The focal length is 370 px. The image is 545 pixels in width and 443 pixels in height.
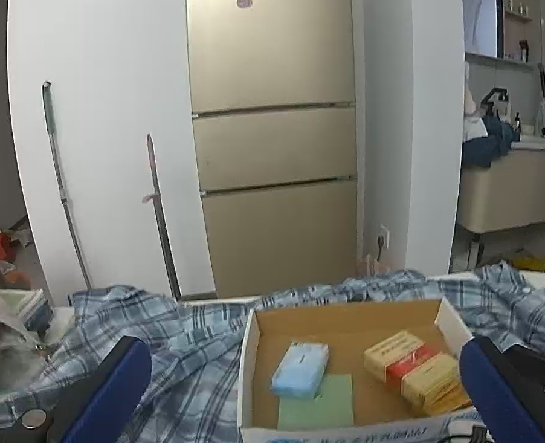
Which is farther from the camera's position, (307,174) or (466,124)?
(466,124)

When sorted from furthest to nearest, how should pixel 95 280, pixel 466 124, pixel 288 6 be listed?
pixel 95 280 → pixel 466 124 → pixel 288 6

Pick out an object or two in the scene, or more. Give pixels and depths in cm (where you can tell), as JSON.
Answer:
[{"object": "gold refrigerator", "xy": [271, 84], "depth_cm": 108.4}, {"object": "shallow cardboard box", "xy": [256, 368]}, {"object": "blue plaid shirt", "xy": [187, 434], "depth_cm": 30.0}, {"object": "pale blue tissue pack", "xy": [299, 369], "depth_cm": 34.5}]

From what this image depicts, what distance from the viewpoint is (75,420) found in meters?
0.07

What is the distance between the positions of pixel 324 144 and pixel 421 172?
44.6cm

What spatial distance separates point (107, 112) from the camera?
1487mm

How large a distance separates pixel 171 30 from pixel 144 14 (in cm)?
15.3

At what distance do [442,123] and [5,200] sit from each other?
360.5cm

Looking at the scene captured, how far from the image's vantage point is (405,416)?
0.30 metres

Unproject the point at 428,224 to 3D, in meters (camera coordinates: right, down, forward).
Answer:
(0.635, 0.010, 1.429)

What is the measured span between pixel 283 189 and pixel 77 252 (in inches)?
44.56

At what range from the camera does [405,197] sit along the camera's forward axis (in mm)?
1419

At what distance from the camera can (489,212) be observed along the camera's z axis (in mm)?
1442

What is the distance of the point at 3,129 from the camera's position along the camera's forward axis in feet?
9.32

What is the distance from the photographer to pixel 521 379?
72mm

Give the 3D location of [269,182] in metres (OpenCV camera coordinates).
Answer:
(-0.011, -0.124, 1.191)

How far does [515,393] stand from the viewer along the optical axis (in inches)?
2.67

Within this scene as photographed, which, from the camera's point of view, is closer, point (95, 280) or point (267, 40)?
point (267, 40)
